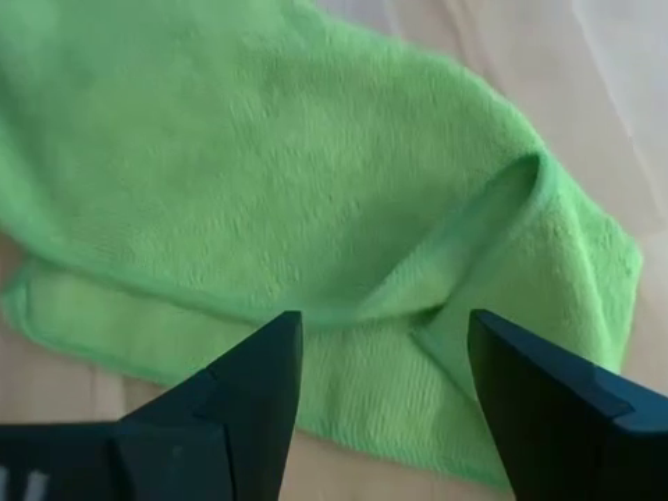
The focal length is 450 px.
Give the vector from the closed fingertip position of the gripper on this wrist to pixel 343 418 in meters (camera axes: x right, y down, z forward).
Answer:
(-0.010, 0.040, 0.050)

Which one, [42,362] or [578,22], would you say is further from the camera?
[578,22]

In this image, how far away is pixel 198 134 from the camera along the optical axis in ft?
0.622

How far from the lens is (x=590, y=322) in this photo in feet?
0.472

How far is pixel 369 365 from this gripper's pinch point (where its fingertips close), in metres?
0.061

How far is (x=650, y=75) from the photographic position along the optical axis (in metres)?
0.203

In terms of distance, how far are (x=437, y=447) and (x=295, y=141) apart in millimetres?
130

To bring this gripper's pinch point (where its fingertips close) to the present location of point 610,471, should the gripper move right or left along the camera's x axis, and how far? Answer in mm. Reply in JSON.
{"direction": "right", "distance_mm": 22}

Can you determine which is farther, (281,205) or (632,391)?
(281,205)

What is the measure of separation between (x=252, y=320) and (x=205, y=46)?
12.2 cm

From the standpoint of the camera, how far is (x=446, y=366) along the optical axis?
0.527ft

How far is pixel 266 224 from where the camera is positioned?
18.0 cm

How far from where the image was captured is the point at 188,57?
0.198m

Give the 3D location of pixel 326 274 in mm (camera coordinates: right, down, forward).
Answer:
(-3, 9, 176)

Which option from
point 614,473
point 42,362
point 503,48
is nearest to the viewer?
point 614,473

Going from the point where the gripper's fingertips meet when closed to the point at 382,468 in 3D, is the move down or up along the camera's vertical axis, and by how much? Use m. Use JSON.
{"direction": "down", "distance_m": 0.056}

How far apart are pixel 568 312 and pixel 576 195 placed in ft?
0.185

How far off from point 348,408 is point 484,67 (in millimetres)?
162

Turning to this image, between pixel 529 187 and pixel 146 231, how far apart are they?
0.472ft

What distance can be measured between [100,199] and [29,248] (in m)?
0.032

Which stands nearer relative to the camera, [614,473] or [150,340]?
[614,473]

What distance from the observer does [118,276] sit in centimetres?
17.4

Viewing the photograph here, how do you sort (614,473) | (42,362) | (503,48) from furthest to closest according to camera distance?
(503,48)
(42,362)
(614,473)

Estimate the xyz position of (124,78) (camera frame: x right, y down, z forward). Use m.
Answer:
(-0.090, -0.074, 0.197)

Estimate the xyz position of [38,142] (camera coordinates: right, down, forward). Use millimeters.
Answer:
(-124, -45, 191)

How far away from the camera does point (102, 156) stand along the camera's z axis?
7.41 inches

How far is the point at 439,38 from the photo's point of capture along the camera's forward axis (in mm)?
213
